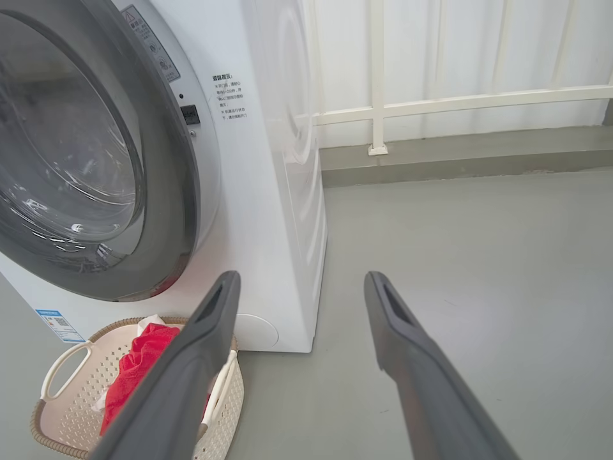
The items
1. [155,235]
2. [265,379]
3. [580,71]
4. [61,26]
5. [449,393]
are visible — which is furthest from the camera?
[580,71]

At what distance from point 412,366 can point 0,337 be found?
3.969 feet

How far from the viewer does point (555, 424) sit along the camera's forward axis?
0.473m

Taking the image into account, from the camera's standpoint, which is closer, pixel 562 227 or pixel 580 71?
pixel 562 227

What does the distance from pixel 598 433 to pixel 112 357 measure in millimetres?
847

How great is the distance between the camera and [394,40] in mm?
1265

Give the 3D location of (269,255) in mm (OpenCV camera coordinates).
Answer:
(-59, 40, 487)

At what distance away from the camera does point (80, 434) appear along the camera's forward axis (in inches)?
18.70

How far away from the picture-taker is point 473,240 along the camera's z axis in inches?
35.93

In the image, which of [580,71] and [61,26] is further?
[580,71]

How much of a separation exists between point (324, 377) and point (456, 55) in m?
1.272

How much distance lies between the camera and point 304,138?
2.183ft

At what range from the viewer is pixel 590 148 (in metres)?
1.146

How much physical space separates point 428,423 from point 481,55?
4.935ft

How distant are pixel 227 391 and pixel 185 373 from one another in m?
0.458

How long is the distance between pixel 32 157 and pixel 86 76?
25.8cm

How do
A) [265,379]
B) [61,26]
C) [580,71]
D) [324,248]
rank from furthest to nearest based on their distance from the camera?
[580,71], [324,248], [265,379], [61,26]

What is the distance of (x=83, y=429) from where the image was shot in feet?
1.581

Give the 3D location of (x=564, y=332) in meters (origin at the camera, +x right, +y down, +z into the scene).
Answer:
(0.517, 0.205, 0.615)

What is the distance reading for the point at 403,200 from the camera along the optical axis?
1.166 m

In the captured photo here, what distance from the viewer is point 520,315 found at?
666 mm

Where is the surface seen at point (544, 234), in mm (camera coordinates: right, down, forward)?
(671, 12, 893)

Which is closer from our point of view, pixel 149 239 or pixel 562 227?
pixel 149 239
